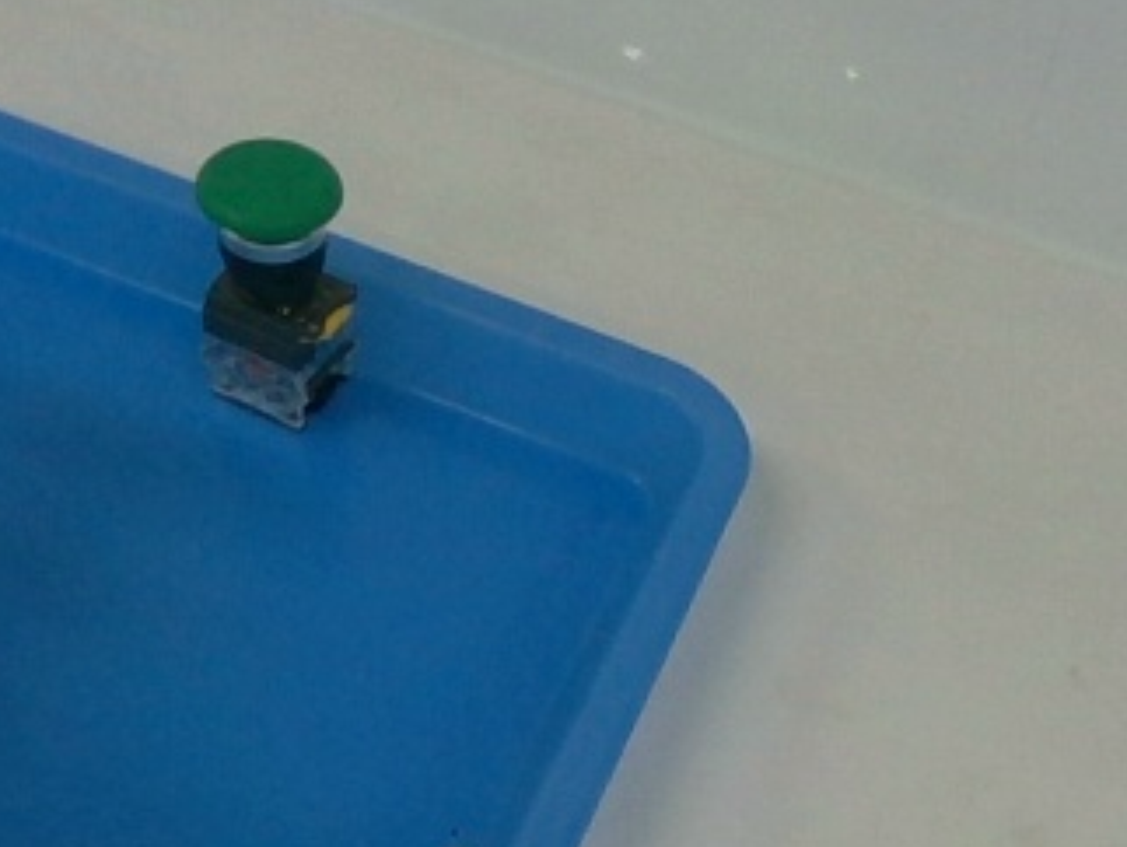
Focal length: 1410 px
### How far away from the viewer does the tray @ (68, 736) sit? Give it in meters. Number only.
0.35

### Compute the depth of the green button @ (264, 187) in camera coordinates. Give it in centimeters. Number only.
36

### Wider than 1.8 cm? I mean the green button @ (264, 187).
yes

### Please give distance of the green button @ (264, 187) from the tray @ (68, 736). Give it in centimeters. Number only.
15

